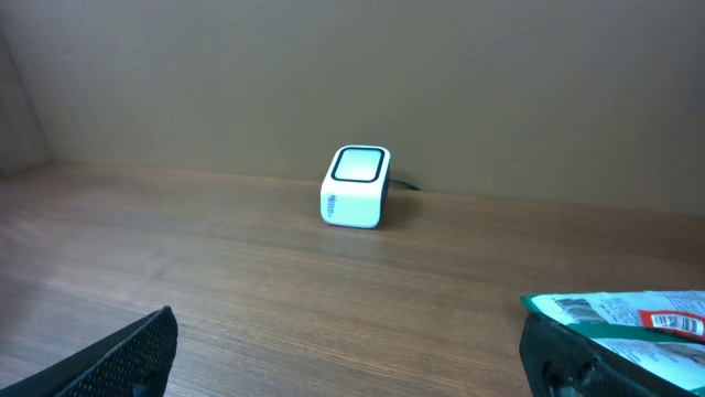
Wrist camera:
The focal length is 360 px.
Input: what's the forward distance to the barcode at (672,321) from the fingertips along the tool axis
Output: around 16.0 cm
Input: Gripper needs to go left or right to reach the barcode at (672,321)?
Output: right
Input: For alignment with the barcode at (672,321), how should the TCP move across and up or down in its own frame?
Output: right: 27.3 cm, then down: 14.9 cm
